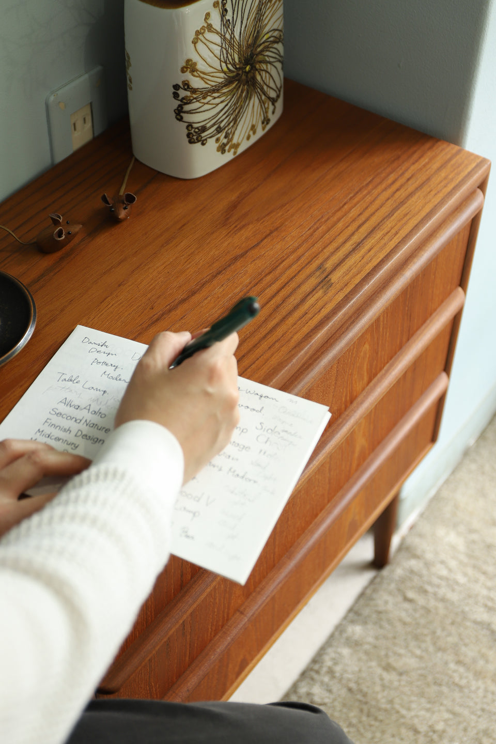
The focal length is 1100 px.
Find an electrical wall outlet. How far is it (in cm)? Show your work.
Pixel: (76, 113)
Edge pixels: (53, 162), (99, 65)
Span in the image = sqrt((99 - 53)^2 + (162 - 65)^2) = 107 px
Real span ≈ 11.5 cm
Depth = focal length * real span / span in the image = 1100 * 11.5 / 107 = 118.2 cm
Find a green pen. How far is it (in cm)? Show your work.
Pixel: (221, 328)
Edge pixels: (169, 368), (257, 301)
Span in the image = sqrt((257 - 169)^2 + (368 - 301)^2) = 111 px
Real span ≈ 8.7 cm
Depth = focal length * real span / span in the image = 1100 * 8.7 / 111 = 86.2 cm
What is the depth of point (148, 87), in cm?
109.3
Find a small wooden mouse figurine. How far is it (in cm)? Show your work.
Pixel: (57, 234)
Edge pixels: (39, 248), (75, 222)
Span in the image = sqrt((75 - 39)^2 + (248 - 222)^2) = 44 px
Real span ≈ 4.3 cm
Depth = focal length * real span / span in the image = 1100 * 4.3 / 44 = 107.5 cm
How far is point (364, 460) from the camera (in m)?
1.26
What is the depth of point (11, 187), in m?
1.15
